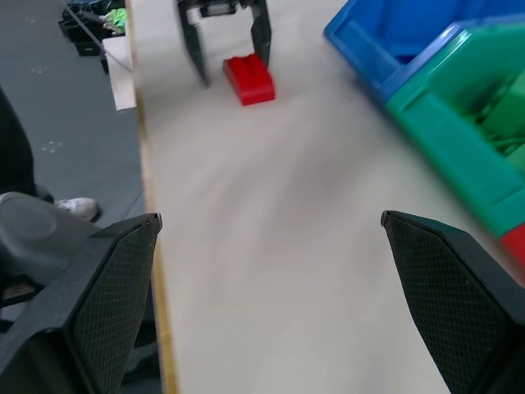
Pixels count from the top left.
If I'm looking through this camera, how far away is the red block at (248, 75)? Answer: approx. 288 mm
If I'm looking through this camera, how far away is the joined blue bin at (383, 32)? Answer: approx. 312 mm
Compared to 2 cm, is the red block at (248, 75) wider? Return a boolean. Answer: true
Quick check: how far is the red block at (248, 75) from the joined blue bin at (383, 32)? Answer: approx. 141 mm
